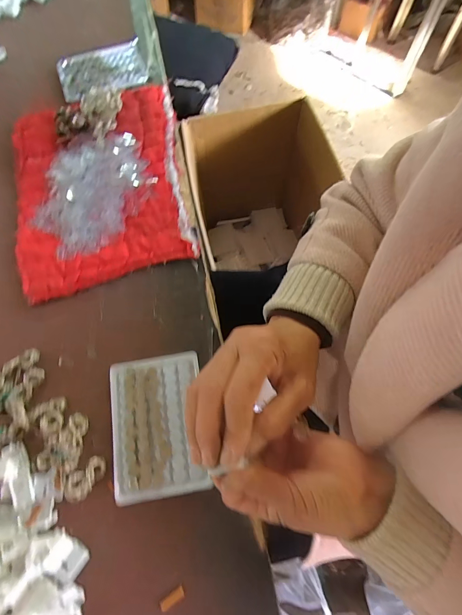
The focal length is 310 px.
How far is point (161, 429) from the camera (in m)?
0.32
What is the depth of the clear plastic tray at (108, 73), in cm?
50.0
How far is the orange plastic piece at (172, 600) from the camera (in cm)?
27.3
